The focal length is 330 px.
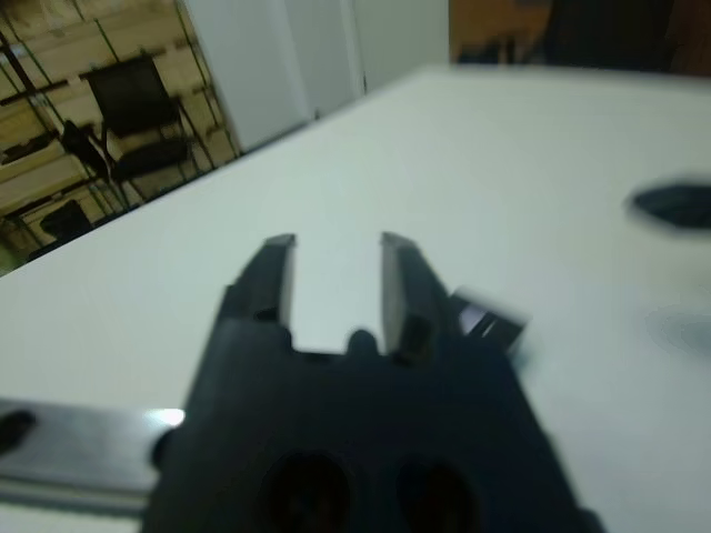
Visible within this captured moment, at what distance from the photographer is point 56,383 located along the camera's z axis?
11.82 inches

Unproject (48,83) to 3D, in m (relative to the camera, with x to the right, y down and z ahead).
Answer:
(-1.872, -1.192, 2.044)

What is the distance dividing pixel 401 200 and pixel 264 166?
0.935ft

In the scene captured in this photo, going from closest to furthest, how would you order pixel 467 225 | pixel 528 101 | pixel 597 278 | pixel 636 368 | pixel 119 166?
pixel 636 368 < pixel 597 278 < pixel 467 225 < pixel 528 101 < pixel 119 166

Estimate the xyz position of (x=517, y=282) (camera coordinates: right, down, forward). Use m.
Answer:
(0.155, 0.012, 0.285)

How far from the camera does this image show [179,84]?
7.704 ft

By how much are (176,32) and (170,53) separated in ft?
0.454

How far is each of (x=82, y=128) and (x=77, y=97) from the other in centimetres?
40.7

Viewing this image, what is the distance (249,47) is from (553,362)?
2.630 meters

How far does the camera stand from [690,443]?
0.555 feet

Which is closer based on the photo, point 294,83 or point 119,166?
point 119,166

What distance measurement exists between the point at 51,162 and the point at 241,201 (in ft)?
7.814

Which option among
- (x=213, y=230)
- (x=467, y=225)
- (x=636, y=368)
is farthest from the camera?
(x=213, y=230)

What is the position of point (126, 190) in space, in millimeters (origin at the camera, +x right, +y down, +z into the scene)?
(-1458, -536, 2237)

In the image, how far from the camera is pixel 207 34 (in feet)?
6.843

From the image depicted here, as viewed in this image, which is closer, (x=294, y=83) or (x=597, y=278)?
(x=597, y=278)

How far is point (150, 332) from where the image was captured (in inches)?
12.89

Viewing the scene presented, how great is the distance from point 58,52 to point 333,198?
2662 millimetres

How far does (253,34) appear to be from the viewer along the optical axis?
2.174m

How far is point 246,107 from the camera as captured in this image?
7.852 ft

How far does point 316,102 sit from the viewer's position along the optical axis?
255.3 cm

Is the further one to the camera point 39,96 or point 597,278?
point 39,96

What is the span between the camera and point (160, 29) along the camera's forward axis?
84.68 inches
